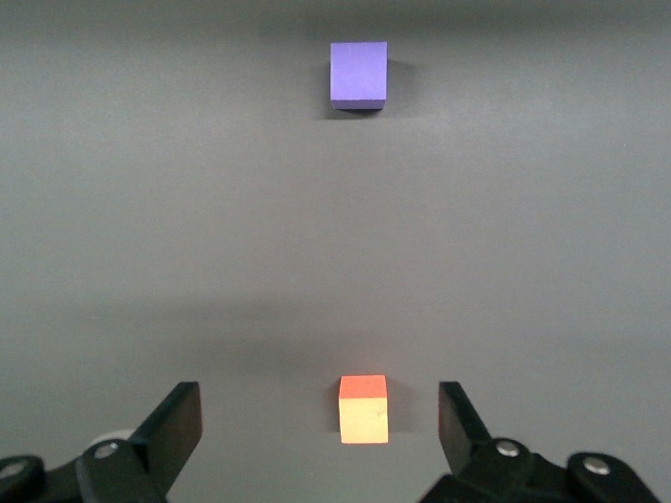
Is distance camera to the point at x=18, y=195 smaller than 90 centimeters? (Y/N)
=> Y
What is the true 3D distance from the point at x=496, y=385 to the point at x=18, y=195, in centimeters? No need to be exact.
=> 70 centimeters
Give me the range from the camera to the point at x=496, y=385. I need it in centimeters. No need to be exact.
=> 55 centimeters
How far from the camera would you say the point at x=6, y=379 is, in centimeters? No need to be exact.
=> 59 centimeters
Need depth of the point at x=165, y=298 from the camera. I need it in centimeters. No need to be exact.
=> 55 centimeters
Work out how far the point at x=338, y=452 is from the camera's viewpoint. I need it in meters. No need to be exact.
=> 0.58 meters
